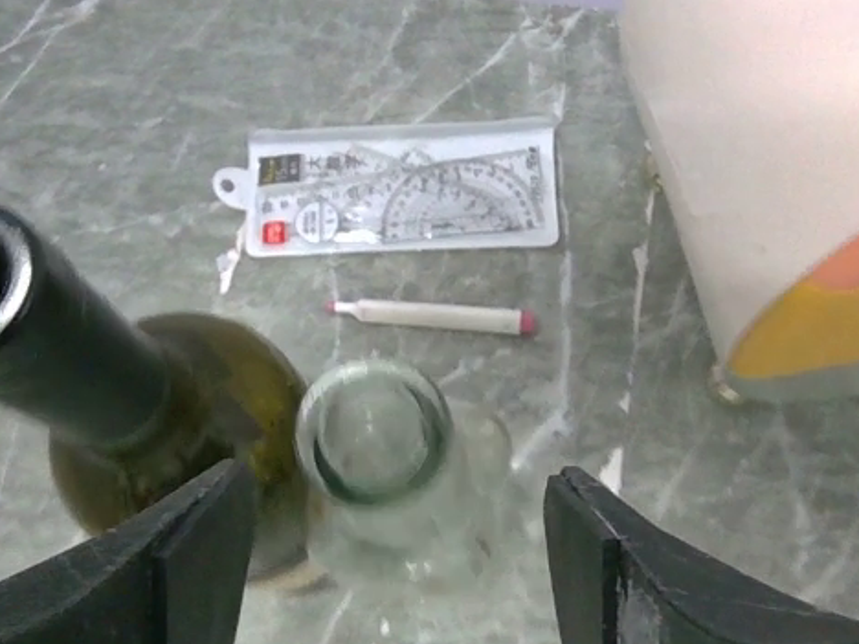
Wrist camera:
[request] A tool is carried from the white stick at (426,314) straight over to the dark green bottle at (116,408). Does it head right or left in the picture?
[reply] left
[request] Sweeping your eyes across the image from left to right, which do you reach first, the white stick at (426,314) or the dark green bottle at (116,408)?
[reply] the dark green bottle
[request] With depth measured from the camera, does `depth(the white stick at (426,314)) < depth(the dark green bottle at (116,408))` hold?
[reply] no
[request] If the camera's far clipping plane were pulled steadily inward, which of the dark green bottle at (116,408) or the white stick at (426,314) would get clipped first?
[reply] the white stick
